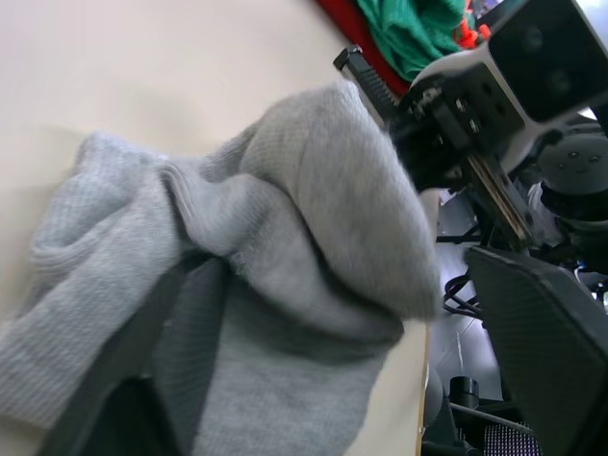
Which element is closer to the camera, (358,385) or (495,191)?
(358,385)

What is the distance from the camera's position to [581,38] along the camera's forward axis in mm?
124

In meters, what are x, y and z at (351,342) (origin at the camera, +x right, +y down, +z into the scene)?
(0.012, 0.028, 0.092)

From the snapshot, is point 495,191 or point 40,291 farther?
point 495,191

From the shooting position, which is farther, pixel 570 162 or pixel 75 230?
pixel 570 162

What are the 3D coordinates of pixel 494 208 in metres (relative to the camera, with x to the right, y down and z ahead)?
(0.080, -0.008, 0.159)

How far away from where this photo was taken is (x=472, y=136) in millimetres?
152

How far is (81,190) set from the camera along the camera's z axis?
0.285ft

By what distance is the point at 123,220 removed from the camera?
8.3 cm

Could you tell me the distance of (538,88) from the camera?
0.465 ft

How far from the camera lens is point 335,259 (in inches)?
3.42

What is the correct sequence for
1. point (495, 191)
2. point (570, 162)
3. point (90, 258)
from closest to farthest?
point (90, 258) < point (495, 191) < point (570, 162)

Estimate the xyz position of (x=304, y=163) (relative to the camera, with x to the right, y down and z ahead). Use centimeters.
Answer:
(0.0, -1.4, 8.5)

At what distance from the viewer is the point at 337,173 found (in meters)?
0.082

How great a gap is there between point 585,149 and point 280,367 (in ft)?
0.804

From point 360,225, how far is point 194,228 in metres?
0.038

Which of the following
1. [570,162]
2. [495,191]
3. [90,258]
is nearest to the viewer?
[90,258]

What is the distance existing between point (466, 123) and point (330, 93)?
94 mm

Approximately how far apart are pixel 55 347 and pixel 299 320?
49 millimetres

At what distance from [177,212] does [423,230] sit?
54mm

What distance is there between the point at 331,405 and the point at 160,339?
0.052m

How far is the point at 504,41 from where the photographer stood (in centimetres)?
14.1

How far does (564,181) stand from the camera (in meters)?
0.255
